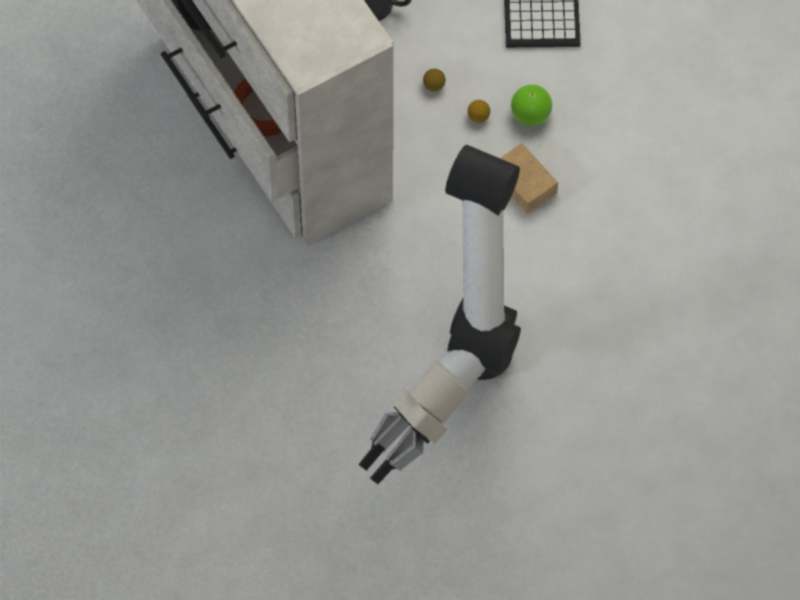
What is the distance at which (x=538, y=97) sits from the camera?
5.295 m

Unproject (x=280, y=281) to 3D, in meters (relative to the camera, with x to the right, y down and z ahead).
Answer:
(-0.200, -0.031, 5.209)

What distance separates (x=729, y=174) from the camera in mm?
5303

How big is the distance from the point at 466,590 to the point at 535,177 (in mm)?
742

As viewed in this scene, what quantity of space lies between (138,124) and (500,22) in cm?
65.8

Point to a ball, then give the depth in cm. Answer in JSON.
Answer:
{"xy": [478, 111], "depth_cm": 531.4}

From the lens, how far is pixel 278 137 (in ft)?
16.827

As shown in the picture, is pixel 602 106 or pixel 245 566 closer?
pixel 245 566

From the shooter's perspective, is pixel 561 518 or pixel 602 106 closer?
pixel 561 518

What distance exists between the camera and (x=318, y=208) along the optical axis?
16.888 feet

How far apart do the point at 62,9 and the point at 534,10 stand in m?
0.826

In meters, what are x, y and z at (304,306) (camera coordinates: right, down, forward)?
(-0.159, 0.011, 5.188)

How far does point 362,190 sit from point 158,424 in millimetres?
518

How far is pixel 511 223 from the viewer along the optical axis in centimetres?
525.9

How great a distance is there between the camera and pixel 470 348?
15.082 ft

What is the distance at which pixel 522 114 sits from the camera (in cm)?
529.8

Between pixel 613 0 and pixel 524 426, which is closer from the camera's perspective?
pixel 524 426

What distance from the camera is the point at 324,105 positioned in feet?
15.961
